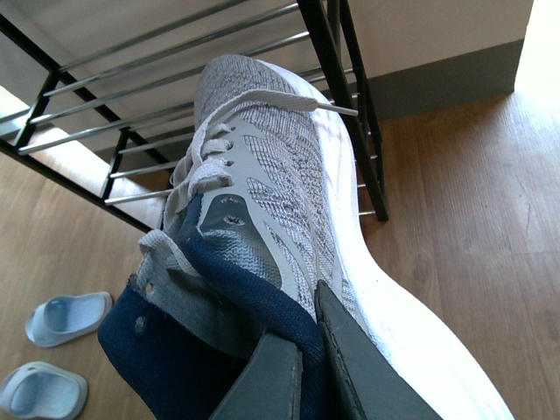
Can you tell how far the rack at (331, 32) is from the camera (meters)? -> It's 0.320 m away.
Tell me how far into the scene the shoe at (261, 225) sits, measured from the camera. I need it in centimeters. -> Depth: 10.1 cm.
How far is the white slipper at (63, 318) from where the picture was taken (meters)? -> Around 0.803 m.
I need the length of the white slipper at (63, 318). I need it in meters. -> It's about 0.216 m long.
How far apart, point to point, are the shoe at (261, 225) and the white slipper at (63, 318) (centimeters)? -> Around 89.5 cm, point to point.
